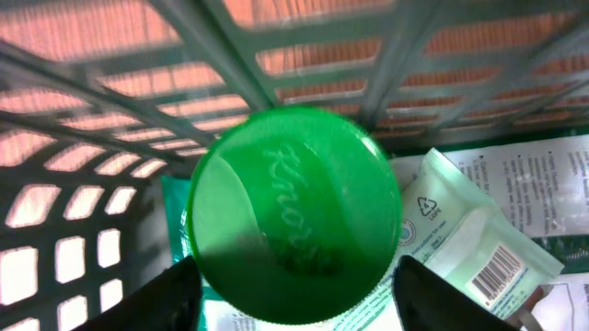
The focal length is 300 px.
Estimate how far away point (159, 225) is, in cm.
17.6
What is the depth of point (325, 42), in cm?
6.7
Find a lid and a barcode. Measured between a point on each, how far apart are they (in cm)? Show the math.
Lid: at (295, 198), depth ≈ 8.8 cm
Barcode: at (491, 280), depth ≈ 14.5 cm
Difference across the image ≈ 10.7 cm
Depth difference = 14.5 - 8.8 = 5.7 cm
Distance = √(difference across the image² + depth difference²) = √(10.7² + 5.7²) = 12.1 cm
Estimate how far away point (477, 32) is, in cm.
6.7
